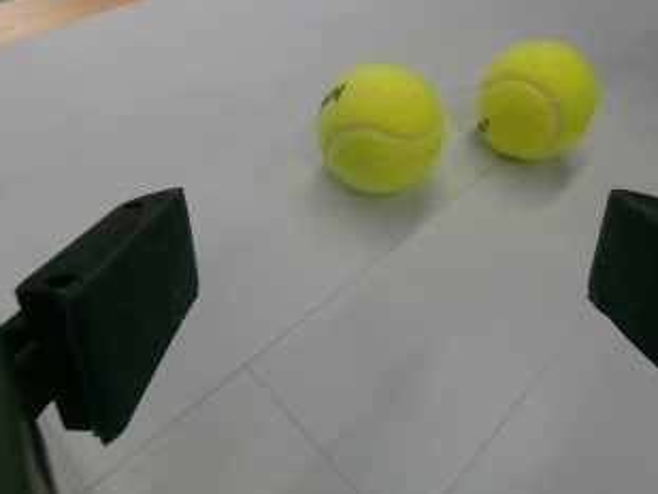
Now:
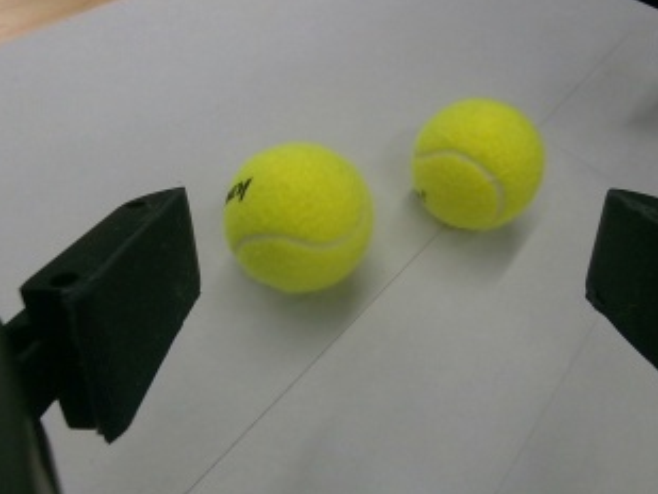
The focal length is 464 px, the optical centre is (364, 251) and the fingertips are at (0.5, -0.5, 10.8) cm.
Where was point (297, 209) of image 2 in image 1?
[385, 105]
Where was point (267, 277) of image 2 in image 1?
[352, 172]
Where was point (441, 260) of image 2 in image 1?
[498, 186]
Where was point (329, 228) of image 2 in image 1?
[410, 124]
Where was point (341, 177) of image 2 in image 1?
[421, 86]
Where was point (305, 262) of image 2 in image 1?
[389, 153]
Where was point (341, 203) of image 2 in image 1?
[421, 105]
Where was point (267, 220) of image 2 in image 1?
[359, 113]
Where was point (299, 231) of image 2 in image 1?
[386, 123]
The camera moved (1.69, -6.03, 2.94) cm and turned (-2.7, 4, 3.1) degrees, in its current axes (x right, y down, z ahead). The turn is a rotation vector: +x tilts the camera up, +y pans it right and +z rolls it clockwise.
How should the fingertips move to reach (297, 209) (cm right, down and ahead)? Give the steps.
Same point in image 1: (385, 105)
Lens distortion: small
Without the rotation = (385, 105) rotated by (2.7, -4, -3.1) degrees = (344, 81)
Parallax in y = 81 - 209 = -128 px
Pixels from centre = 81 - 251 = -170 px
Depth = (focal length * move down - pixels from centre * move ahead) / parallax = (464 * (-6.03) - (-170) * 2.94) / (-128) = (-2797.92 - (-499.8)) / (-128) = -2298.12 / (-128) = 18.0 cm
Right of the camera = (x - centre x) * depth / focal length = (297 - 364) * 18.0 / 464 = -2.6 cm
Down from the camera = (y - centre y) * depth / focal length = (209 - 251) * 18.0 / 464 = -1.6 cm
From the fingertips = (right, down, depth) - fingertips = (-2.6, -1.6, 18.0) - (0.5, -0.5, 10.8) = (-3.1, -1.1, 7.2) cm
Would the fingertips close on that exact spot? no
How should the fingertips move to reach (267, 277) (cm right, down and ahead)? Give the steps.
Same point in image 1: (352, 172)
Lens distortion: small
Without the rotation = (352, 172) rotated by (2.7, -4, -3.1) degrees = (314, 151)
Parallax in y = 151 - 277 = -126 px
Pixels from centre = 151 - 251 = -100 px
Depth = (focal length * move down - pixels from centre * move ahead) / parallax = (464 * (-6.03) - (-100) * 2.94) / (-126) = (-2797.92 - (-294)) / (-126) = -2503.92 / (-126) = 19.9 cm
Right of the camera = (x - centre x) * depth / focal length = (267 - 364) * 19.9 / 464 = -4.2 cm
Down from the camera = (y - centre y) * depth / focal length = (277 - 251) * 19.9 / 464 = 1.1 cm
From the fingertips = (right, down, depth) - fingertips = (-4.2, 1.1, 19.9) - (0.5, -0.5, 10.8) = (-4.7, 1.6, 9.1) cm
Would the fingertips close on that exact spot? no
